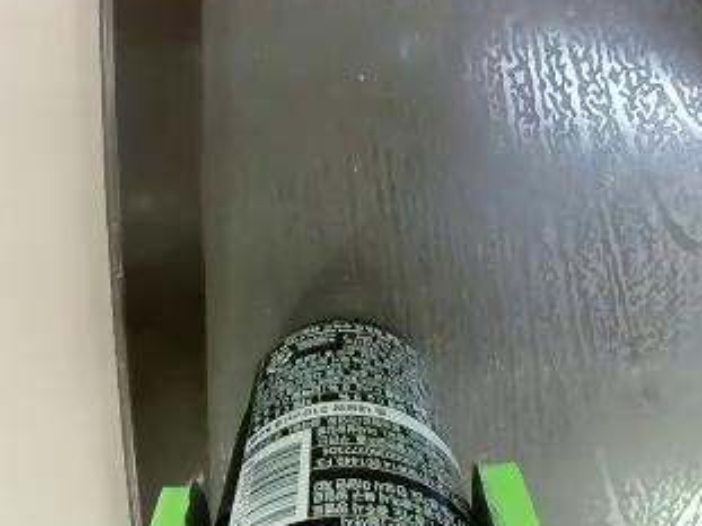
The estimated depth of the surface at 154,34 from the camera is 19 cm.
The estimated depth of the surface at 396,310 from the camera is 22 cm.
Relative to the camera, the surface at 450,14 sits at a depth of 20 cm.
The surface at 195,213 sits 21 cm from the camera.
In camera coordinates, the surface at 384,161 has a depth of 21 cm.
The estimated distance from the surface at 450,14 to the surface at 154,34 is 7 cm.
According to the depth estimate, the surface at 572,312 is 22 cm from the camera.
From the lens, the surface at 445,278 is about 22 cm away.
